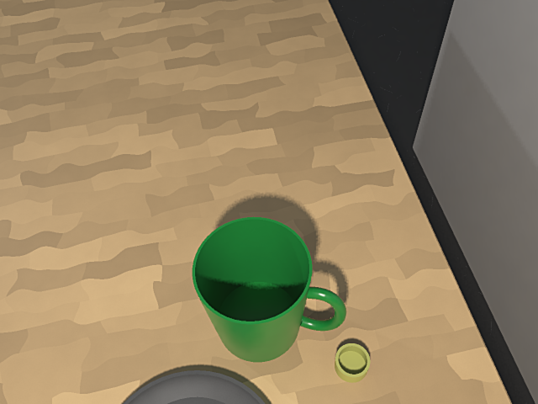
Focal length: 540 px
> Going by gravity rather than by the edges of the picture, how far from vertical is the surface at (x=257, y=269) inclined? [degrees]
4 deg
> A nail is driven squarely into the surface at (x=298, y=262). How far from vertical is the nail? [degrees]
86 deg
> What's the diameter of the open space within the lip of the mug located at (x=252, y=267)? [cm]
9 cm
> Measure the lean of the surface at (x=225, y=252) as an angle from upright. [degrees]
4 deg
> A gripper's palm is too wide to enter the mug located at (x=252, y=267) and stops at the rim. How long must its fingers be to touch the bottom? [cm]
10 cm
